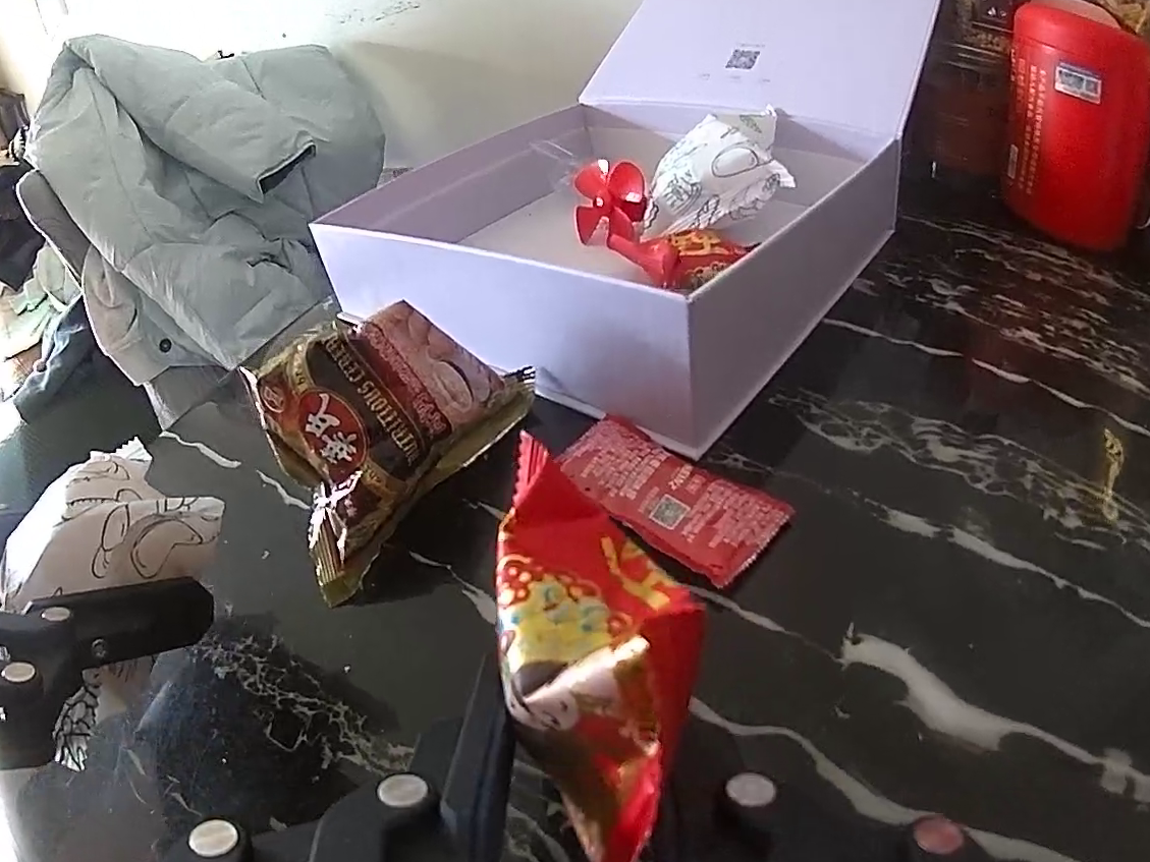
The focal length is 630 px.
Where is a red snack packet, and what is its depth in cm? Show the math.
Position in the image: (596, 628)
Endpoints: (500, 669), (697, 669)
Size in the image = 697 - 500 = 197 px
Actual size ≈ 2.8 cm
Distance from the camera = focal length · actual size / size in the image = 630 · 2.8 / 197 = 9.0 cm
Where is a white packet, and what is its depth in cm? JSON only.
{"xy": [720, 173], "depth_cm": 26.1}
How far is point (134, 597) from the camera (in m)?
0.123
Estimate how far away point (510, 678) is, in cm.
8.9
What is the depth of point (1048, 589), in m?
0.146
